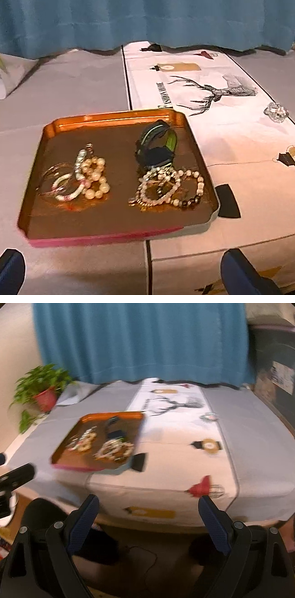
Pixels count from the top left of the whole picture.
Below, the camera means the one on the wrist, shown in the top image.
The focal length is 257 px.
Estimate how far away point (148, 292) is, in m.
0.319
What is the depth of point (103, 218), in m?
0.320
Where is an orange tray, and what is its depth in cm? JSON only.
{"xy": [58, 213], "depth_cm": 33.4}
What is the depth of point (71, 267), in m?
0.277
